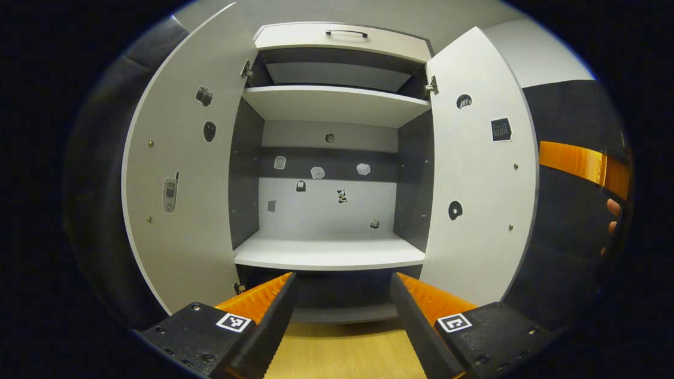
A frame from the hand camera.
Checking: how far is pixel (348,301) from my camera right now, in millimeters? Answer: 441 millimeters, roughly.
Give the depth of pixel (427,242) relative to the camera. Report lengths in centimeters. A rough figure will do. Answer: I'd estimate 37 centimeters.
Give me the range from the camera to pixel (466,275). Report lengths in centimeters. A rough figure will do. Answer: About 23 centimeters.
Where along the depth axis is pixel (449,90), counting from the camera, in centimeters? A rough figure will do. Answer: Roughly 32 centimeters.
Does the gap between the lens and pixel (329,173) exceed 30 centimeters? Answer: Yes
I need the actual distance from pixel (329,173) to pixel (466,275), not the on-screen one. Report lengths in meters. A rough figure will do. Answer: Close to 0.52 meters.
